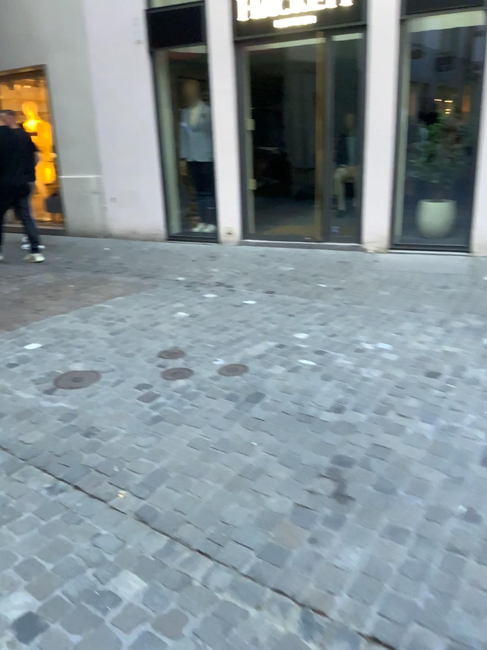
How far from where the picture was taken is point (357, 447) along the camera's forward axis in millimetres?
2328

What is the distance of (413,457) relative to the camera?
7.34 feet

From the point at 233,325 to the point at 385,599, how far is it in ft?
8.04

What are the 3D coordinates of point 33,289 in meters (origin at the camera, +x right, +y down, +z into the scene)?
(-1.93, -0.26, 4.98)

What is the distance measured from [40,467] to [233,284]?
9.61 feet

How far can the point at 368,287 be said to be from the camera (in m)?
4.74

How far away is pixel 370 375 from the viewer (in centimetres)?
299

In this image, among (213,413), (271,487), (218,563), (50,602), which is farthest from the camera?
(213,413)

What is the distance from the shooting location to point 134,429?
2547mm

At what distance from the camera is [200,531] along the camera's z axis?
74.5 inches

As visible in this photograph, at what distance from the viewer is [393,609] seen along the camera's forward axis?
5.08 ft

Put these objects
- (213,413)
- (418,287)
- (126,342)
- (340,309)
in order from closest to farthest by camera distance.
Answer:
(213,413)
(126,342)
(340,309)
(418,287)

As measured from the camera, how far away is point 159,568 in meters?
1.73

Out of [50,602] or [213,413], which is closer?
[50,602]

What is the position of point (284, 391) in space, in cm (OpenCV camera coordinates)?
(22, 38, 285)

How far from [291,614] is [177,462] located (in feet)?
2.84

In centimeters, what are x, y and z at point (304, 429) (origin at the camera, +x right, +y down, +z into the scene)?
(28, 51, 249)

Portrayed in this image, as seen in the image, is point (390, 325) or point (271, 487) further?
point (390, 325)

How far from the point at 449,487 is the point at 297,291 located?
276cm

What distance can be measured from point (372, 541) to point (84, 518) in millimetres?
1025

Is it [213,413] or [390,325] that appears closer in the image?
[213,413]

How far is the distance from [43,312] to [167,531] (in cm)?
289

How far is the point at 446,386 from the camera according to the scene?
2857 mm
